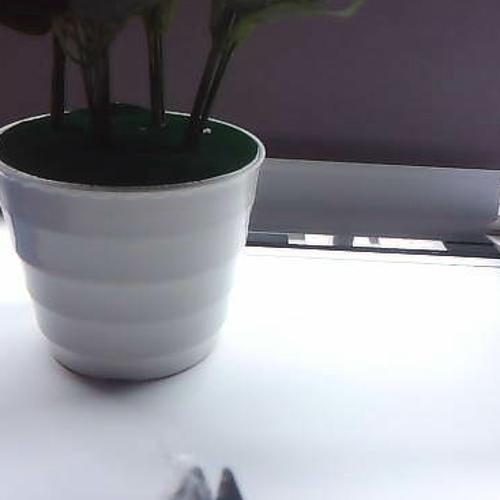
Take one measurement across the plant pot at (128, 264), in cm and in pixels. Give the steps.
Real size ≈ 12.5 cm
Edge pixels: (16, 246), (239, 252)
Size in the image = √((239 − 16)² + (252 − 246)²) = 223 px
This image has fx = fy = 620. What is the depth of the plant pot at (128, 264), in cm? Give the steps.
Distance = focal length × real size / size in the image = 620 × 12.5 / 223 = 34.8 cm
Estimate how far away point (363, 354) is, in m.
0.418
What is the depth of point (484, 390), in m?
0.392
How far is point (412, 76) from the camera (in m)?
0.624
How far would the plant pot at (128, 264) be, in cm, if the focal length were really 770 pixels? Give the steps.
Distance = focal length × real size / size in the image = 770 × 12.5 / 223 = 43.2 cm
